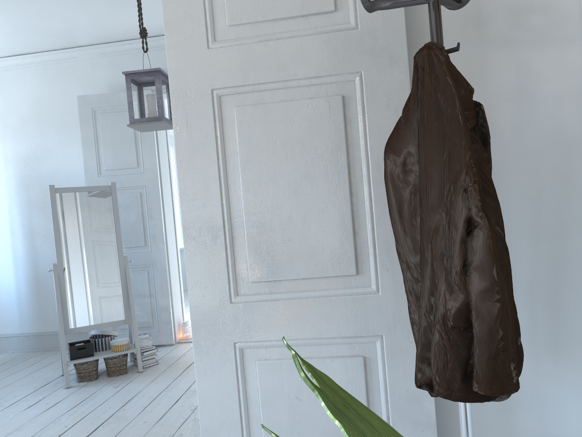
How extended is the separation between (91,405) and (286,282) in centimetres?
243

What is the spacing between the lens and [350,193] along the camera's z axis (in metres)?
1.38

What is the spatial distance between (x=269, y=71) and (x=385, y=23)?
1.09 feet

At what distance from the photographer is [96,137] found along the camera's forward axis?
15.0 feet

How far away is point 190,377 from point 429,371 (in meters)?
2.93

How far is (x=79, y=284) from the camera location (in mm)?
3867

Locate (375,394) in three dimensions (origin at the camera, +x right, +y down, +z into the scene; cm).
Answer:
(23, 46, 140)

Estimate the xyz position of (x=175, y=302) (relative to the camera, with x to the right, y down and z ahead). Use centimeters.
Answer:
(-109, 71, 478)

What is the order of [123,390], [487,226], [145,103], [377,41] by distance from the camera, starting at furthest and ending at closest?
[123,390] > [145,103] > [377,41] > [487,226]

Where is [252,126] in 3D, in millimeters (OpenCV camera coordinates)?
(-108, -283, 1404)

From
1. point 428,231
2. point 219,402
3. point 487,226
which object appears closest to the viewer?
point 487,226

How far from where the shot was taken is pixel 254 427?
1.44 meters

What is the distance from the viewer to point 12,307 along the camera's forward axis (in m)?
4.94

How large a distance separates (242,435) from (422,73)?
1079 mm

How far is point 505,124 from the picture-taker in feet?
4.58

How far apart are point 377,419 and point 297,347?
3.49ft

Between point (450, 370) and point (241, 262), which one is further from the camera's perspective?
point (241, 262)

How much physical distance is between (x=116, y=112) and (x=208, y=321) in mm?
3651

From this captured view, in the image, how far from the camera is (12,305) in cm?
494

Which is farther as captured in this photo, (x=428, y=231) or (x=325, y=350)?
(x=325, y=350)

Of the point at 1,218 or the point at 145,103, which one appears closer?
the point at 145,103

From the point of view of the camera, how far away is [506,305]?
0.96 m

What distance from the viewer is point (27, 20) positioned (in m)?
3.97
